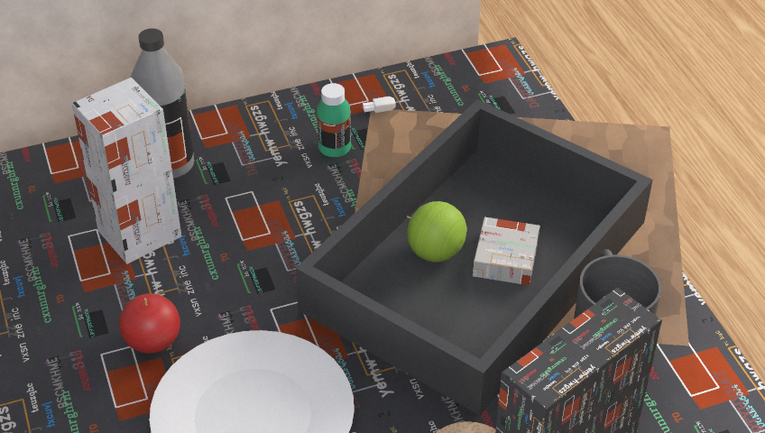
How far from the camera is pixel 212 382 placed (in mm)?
1518

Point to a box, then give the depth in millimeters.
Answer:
(128,169), 1562 millimeters

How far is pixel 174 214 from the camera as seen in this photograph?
165.6 centimetres

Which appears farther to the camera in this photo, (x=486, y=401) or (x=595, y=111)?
(x=595, y=111)

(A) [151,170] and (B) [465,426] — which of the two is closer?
(B) [465,426]

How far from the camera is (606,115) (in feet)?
10.102

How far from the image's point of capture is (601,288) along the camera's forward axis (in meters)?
1.565

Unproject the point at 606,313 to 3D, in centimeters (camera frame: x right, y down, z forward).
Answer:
(21.7, 9.4, 129.4)

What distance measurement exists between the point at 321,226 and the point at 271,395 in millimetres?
276

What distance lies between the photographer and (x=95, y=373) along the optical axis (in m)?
1.532

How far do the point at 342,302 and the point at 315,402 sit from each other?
0.118 m

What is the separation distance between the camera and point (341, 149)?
5.871 ft

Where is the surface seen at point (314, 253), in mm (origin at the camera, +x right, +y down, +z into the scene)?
(-80, 44, 1564)

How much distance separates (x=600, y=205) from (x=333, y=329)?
0.395m

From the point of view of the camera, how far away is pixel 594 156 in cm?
168.6

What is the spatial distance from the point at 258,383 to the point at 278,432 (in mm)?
72

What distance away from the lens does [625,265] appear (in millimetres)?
1538

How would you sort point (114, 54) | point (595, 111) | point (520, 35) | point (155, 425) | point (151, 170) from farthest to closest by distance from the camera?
1. point (520, 35)
2. point (595, 111)
3. point (114, 54)
4. point (151, 170)
5. point (155, 425)
